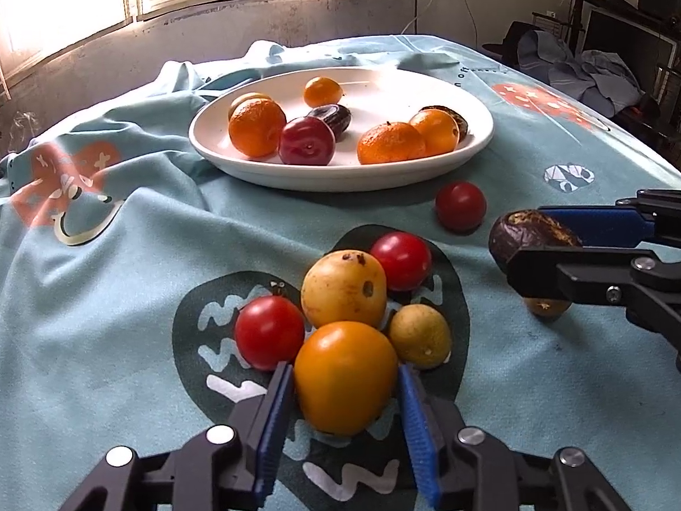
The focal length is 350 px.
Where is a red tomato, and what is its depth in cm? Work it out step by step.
Location: (405, 257)
Endpoints: (389, 233), (418, 286)
Apparent size = sqrt((418 - 389)^2 + (286 - 233)^2) = 60 px
Real size: about 2.9 cm
Distance = focal length * real size / apparent size = 350 * 2.9 / 60 = 16.9 cm
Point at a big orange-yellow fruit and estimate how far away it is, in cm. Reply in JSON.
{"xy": [345, 366], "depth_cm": 11.0}
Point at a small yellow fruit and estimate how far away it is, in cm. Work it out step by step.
Location: (417, 333)
Endpoints: (405, 306), (436, 366)
Apparent size = sqrt((436 - 405)^2 + (366 - 306)^2) = 68 px
Real size: about 2.8 cm
Distance = focal length * real size / apparent size = 350 * 2.8 / 68 = 14.4 cm
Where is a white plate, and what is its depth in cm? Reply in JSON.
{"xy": [377, 95], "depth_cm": 33.8}
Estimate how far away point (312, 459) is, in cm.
11.8
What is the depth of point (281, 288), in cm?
16.8
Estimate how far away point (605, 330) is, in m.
0.15
